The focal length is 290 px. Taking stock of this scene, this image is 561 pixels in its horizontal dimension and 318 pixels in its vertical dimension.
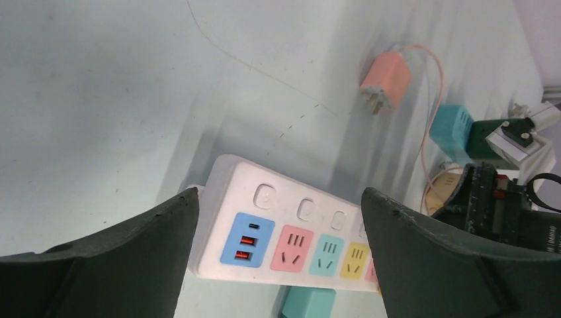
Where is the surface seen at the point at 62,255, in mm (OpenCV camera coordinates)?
(-50, 22, 64)

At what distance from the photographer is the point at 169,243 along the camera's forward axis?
0.363 ft

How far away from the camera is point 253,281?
19.4cm

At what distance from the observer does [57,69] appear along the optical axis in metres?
0.142

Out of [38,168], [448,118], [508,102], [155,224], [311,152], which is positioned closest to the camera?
[155,224]

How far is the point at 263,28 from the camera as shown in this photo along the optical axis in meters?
0.212

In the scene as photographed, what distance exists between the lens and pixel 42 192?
14.3 cm

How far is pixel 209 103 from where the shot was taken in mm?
192

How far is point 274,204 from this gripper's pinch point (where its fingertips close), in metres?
0.050

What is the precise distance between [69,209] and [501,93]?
0.690 meters

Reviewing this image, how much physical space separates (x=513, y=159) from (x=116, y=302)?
0.313 m

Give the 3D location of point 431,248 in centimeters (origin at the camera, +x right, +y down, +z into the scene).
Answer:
(4.2, 2.5, 8.0)

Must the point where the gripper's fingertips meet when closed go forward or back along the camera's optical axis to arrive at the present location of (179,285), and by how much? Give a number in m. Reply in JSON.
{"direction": "back", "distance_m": 0.028}

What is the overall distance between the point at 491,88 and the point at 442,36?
8.47 inches

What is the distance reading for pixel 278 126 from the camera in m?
0.230

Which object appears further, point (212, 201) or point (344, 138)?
point (344, 138)

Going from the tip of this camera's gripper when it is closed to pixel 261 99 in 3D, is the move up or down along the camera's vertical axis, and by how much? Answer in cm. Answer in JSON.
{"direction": "up", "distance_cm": 6.5}

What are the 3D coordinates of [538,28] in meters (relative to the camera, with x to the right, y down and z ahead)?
(0.527, -0.268, 0.582)

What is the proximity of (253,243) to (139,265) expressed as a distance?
0.359 ft

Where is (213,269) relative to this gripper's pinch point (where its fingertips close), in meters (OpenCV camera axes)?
(-0.041, 0.048, 0.024)

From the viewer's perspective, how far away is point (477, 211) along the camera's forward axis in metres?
0.219

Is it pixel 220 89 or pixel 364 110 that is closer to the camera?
pixel 220 89

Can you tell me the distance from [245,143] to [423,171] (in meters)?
0.286

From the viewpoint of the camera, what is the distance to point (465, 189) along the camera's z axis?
0.235 metres

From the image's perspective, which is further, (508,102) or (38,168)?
(508,102)

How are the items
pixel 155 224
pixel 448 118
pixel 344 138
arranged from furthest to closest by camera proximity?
pixel 448 118
pixel 344 138
pixel 155 224

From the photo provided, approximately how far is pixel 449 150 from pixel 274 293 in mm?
319
